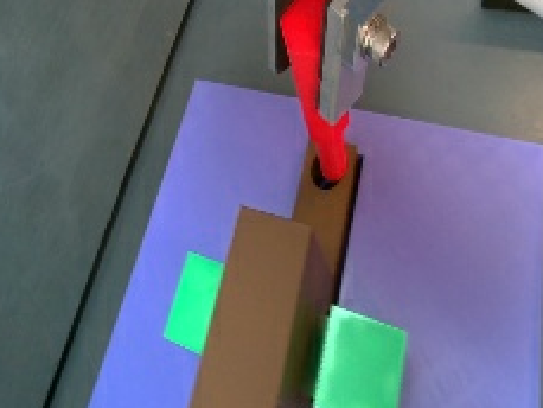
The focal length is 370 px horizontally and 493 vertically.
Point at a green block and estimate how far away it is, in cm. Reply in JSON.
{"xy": [359, 385], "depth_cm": 14.0}
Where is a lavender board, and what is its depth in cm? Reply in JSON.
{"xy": [446, 240], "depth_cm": 20.2}
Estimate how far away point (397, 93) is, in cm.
29.8
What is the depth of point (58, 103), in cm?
30.2
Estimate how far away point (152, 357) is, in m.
0.218
